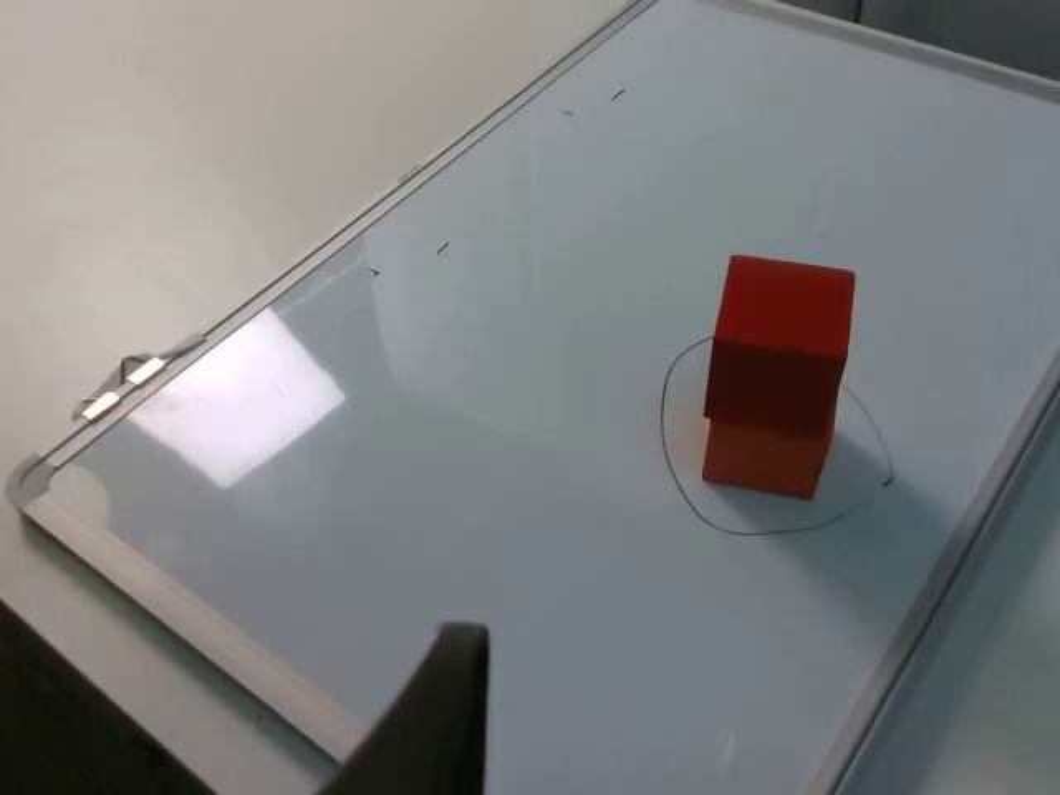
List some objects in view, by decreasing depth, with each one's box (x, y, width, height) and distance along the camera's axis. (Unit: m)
orange cube: [702, 421, 133, 79], 0.438 m
red cube: [704, 255, 151, 181], 0.384 m

